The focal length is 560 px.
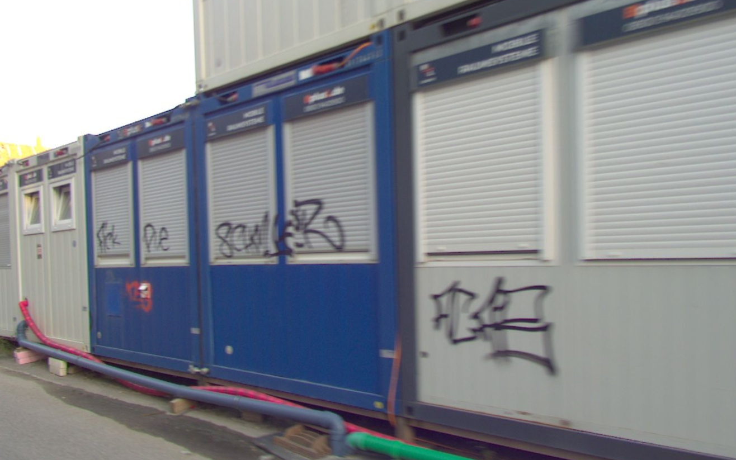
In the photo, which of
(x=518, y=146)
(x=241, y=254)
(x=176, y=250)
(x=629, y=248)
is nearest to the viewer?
(x=629, y=248)

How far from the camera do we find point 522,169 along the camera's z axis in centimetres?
355

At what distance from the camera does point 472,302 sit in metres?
3.72

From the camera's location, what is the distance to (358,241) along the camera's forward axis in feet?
14.2

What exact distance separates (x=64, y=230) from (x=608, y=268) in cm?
693

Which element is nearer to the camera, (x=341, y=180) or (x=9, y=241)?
(x=341, y=180)

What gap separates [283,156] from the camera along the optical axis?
4833 mm

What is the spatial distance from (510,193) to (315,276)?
5.86 ft

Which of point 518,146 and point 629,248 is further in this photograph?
point 518,146

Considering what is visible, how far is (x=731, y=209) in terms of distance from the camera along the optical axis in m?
2.92

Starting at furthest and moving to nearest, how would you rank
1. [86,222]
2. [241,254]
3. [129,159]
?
[86,222] → [129,159] → [241,254]

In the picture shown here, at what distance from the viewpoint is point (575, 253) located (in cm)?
338

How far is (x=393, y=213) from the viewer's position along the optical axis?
4094 millimetres

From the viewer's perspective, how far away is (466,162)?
3.76 meters

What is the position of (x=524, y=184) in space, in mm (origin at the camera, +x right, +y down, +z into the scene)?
(962, -267, 3535)

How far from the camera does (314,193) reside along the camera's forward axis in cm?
464

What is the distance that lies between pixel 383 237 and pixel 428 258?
0.41 meters

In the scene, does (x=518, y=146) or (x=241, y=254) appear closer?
(x=518, y=146)

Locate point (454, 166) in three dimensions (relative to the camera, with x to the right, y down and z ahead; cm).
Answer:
(58, -41, 383)

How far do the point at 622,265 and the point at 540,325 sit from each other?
1.93 ft

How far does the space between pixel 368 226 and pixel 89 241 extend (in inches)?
175

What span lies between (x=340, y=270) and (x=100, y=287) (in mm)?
3900

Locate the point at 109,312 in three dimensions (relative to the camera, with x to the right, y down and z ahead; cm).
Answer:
(-318, 98, 662)
